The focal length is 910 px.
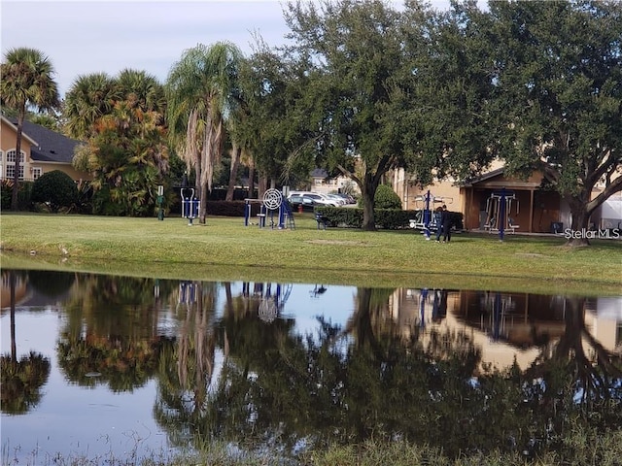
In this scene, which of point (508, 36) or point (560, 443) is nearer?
point (560, 443)

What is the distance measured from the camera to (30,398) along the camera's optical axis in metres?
10.3

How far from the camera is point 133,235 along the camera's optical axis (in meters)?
33.2

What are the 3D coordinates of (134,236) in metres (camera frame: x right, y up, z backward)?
(-6.34, -0.12, -32.75)

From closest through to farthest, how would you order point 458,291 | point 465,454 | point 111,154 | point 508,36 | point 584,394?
point 465,454
point 584,394
point 458,291
point 508,36
point 111,154

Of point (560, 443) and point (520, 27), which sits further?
point (520, 27)

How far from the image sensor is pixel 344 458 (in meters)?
8.20

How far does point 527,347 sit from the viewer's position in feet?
49.9

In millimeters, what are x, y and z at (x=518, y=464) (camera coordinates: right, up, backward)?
(1896, -2118, -8328)

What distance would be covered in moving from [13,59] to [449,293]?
1455 inches

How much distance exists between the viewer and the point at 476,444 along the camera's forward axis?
913cm

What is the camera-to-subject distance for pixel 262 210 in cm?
4219

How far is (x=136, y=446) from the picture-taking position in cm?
872

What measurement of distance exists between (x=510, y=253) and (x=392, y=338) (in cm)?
1659

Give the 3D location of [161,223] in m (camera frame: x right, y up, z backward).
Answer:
(-6.93, 0.43, -42.34)

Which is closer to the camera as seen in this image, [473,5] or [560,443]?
[560,443]

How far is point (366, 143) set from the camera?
3738 cm

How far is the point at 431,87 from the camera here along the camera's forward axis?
30922 millimetres

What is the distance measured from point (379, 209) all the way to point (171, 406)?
3832 cm

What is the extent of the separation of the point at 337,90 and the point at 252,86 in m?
3.90

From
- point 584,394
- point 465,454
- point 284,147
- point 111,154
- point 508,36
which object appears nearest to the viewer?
point 465,454

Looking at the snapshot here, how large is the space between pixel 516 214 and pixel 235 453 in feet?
140

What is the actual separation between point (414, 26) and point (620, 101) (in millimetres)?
9256
